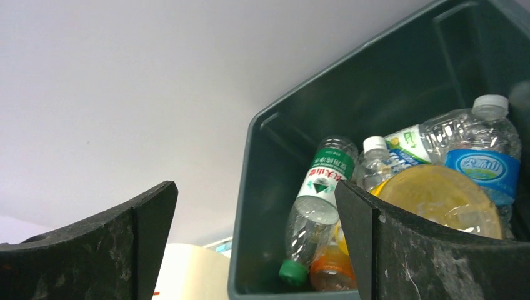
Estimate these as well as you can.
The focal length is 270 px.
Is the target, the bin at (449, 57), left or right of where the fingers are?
Right
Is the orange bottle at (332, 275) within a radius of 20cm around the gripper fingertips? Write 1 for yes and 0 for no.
0
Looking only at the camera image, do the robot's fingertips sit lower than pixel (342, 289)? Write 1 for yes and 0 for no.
0
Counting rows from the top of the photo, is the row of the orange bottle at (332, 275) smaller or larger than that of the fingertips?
Larger
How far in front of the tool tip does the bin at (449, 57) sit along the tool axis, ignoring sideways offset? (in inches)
8.0in
